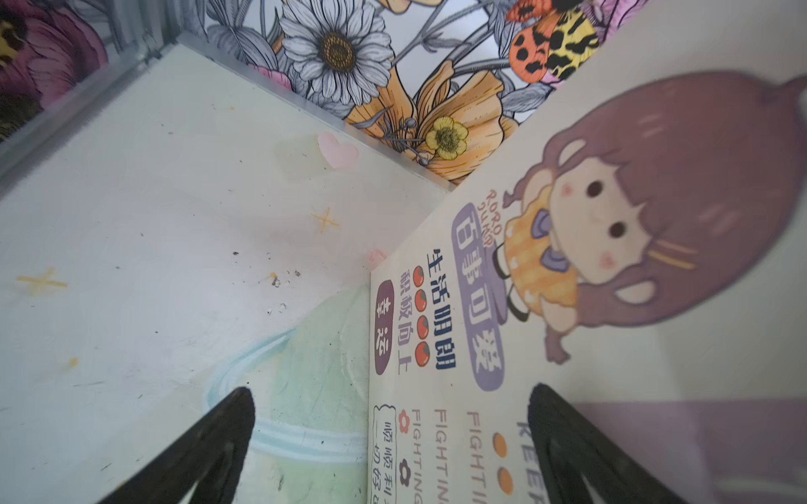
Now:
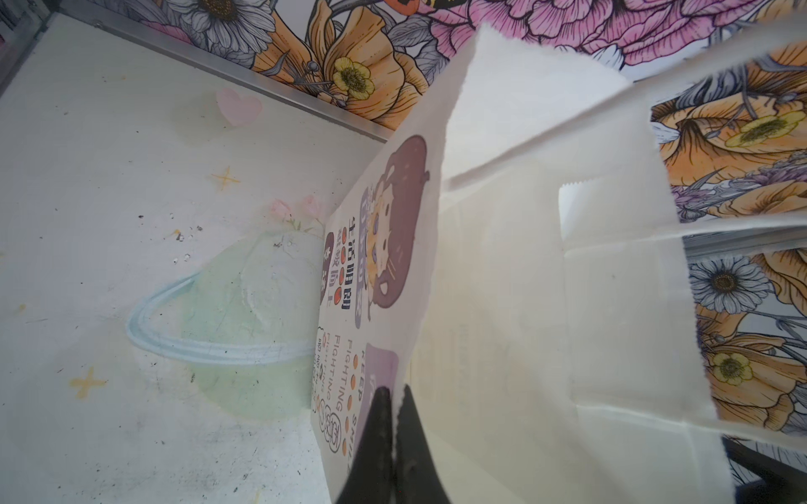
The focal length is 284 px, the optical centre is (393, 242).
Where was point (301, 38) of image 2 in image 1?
[411, 95]
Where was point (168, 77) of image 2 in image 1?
[274, 114]
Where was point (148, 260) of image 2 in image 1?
[239, 308]
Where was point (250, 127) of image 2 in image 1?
[348, 172]
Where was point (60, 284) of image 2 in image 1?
[129, 332]
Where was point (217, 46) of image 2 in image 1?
[317, 95]
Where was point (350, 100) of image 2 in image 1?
[434, 159]
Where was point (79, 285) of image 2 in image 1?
[153, 336]
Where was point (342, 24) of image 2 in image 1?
[459, 85]
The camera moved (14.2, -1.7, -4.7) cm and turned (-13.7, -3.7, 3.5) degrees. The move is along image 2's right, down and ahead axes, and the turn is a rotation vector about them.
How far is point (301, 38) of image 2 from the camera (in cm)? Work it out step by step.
Match in image 1: (411, 95)
Lens distortion: small, but non-square pixels can throw off triangulation
Depth ≈ 34.6 cm
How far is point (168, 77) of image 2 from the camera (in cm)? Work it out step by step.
Match in image 1: (274, 114)
Lens distortion: small, but non-square pixels can throw off triangulation
Depth ≈ 33.6 cm
